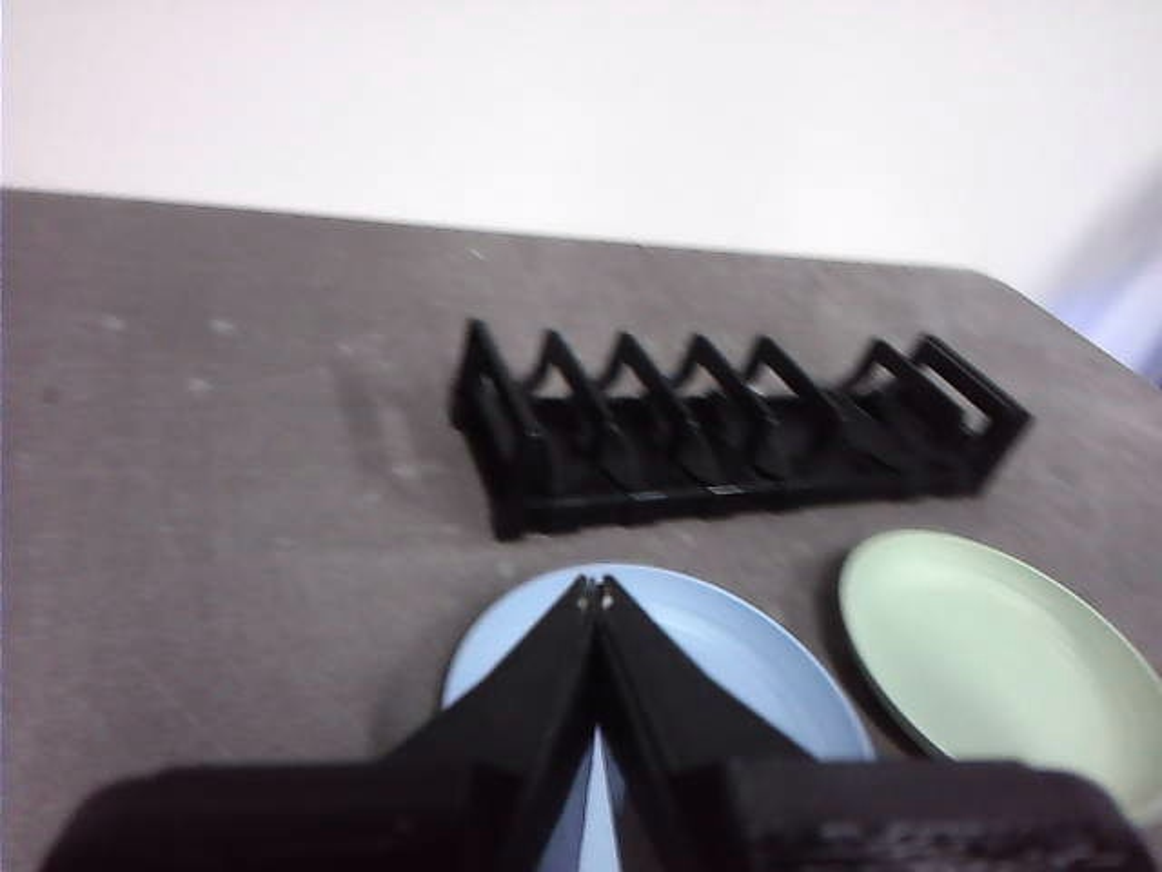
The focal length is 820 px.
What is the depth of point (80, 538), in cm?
39.1
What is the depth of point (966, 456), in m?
0.623
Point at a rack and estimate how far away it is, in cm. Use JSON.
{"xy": [728, 433], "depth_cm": 58.0}
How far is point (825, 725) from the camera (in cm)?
40.1
